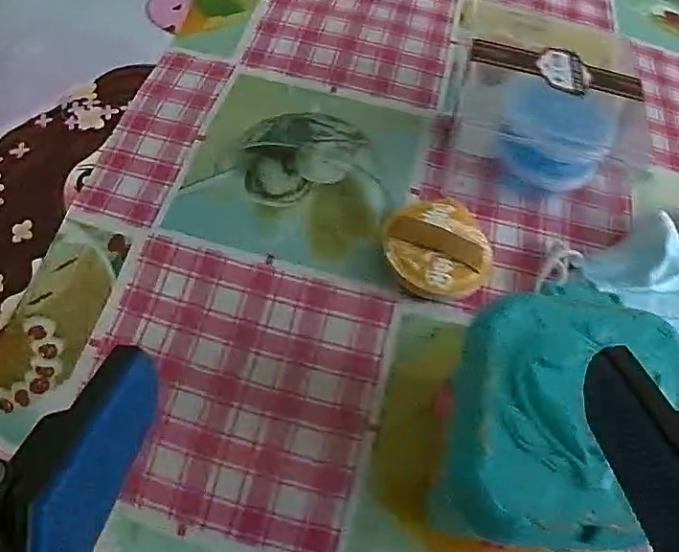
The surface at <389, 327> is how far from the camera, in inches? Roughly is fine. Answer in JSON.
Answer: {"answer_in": 10}
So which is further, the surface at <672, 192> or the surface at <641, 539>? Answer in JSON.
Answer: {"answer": "surface at <672, 192>"}
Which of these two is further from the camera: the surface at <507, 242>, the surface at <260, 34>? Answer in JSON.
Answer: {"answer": "surface at <260, 34>"}
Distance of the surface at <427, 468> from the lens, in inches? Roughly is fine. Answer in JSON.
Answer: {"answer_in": 9}
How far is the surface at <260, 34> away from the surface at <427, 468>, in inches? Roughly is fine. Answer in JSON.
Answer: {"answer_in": 11}
